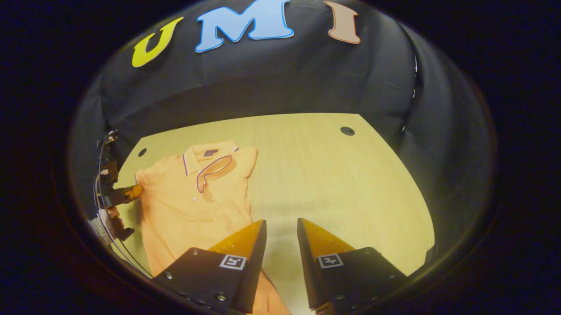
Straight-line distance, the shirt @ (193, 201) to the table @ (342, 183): 356 mm.
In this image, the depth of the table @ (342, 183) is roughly 306 mm.
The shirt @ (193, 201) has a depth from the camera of 272 mm.
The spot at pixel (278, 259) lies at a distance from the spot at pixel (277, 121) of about 499 mm.
